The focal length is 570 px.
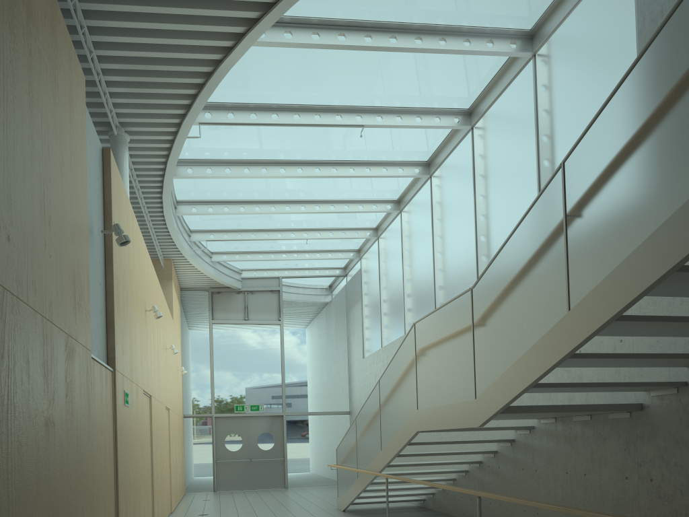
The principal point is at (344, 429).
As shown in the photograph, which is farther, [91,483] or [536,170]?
[536,170]

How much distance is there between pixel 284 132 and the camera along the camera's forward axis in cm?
860

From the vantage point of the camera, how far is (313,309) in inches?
654

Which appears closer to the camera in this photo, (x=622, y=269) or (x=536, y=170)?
(x=622, y=269)

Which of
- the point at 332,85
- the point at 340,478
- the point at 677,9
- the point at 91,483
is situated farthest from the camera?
the point at 340,478

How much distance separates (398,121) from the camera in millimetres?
8588

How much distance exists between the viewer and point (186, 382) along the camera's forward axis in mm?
15790

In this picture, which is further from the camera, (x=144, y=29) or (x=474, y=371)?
(x=144, y=29)

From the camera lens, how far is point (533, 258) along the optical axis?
162 inches

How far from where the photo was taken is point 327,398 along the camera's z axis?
16639 millimetres

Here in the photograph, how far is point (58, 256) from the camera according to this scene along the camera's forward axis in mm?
3434

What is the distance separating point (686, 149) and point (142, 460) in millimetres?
6172

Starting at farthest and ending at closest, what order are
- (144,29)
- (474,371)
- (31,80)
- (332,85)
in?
(332,85), (144,29), (474,371), (31,80)

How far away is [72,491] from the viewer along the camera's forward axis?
3.60 meters

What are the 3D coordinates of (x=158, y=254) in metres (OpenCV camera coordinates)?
(-3.86, -3.63, 11.87)

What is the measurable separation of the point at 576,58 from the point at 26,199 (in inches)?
232

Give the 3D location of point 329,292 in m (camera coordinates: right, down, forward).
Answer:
(-0.44, -4.02, 16.74)

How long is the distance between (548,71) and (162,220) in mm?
6926

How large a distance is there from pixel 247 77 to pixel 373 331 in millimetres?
7534

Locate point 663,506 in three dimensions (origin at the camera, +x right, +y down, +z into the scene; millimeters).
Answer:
(2793, 674, 5012)

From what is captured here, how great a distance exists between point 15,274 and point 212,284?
44.3 feet

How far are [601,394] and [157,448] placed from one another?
20.3ft

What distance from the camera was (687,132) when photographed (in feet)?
9.05
